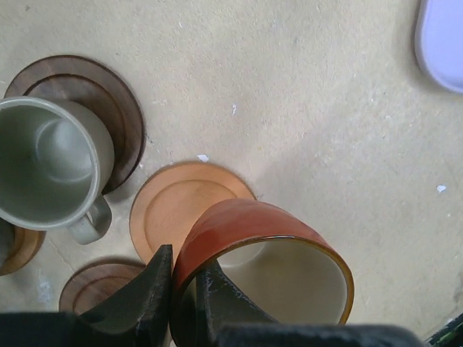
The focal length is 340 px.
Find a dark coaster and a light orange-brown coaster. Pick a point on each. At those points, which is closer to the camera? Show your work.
Dark coaster: pixel (72, 78), depth ≈ 20.4 cm
Light orange-brown coaster: pixel (173, 198), depth ≈ 22.6 cm
Comparison: 20.4 < 22.6
Closer: dark coaster
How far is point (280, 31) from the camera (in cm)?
20.2
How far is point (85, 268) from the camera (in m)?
0.245
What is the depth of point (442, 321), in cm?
26.4
